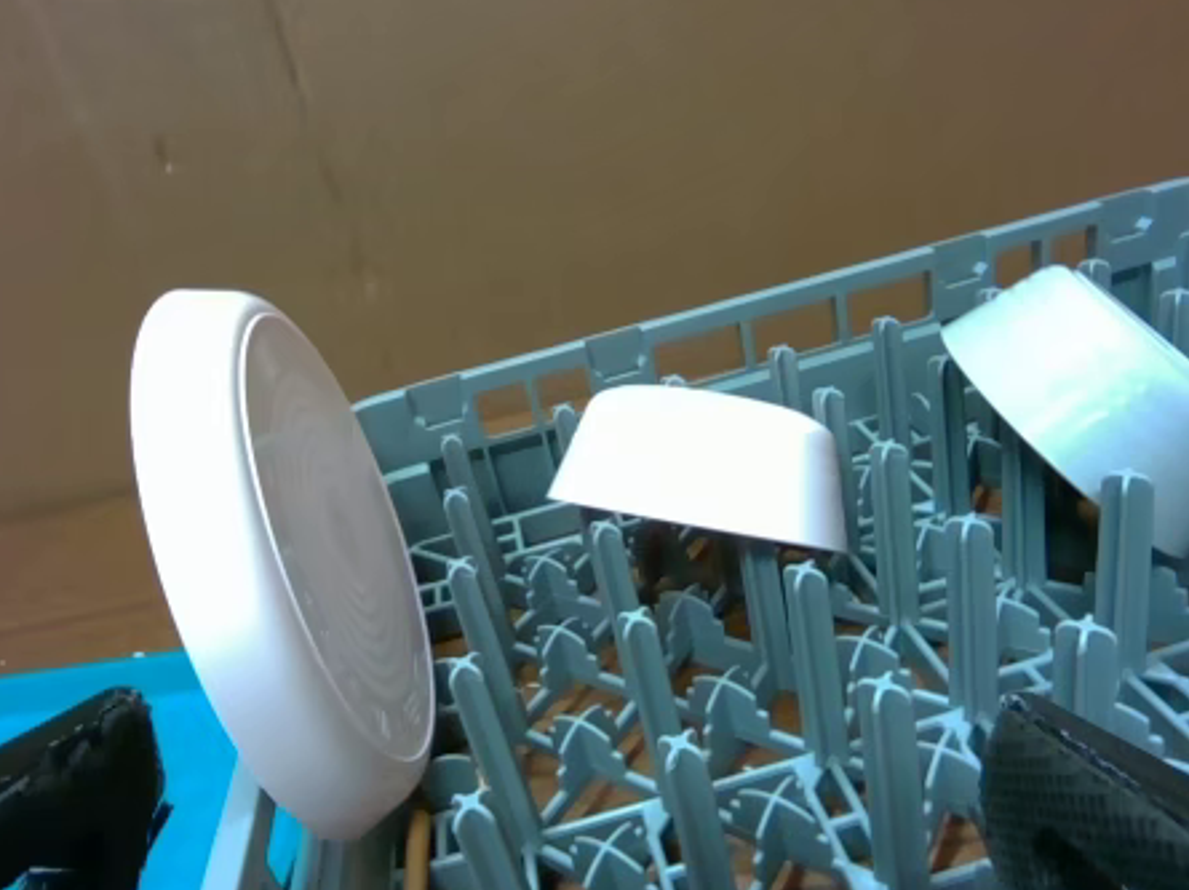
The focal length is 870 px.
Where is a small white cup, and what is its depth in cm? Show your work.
Position in the image: (1099, 394)
Edges: (1049, 462), (1155, 334)
Span in the image = sqrt((1155 - 1049)^2 + (462 - 334)^2) = 166 px
Actual span: about 5.3 cm
Depth = focal length * actual span / span in the image = 870 * 5.3 / 166 = 27.8 cm
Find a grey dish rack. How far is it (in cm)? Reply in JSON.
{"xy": [690, 757], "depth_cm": 20.4}
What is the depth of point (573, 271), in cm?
59.1
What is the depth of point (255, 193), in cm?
57.0
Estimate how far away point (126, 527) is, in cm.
61.9
